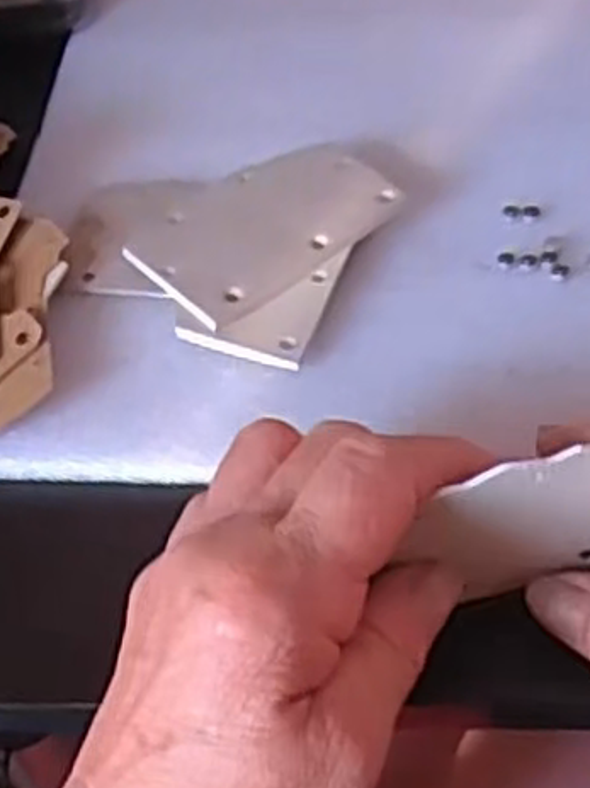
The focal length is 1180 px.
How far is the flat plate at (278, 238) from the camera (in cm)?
39.9
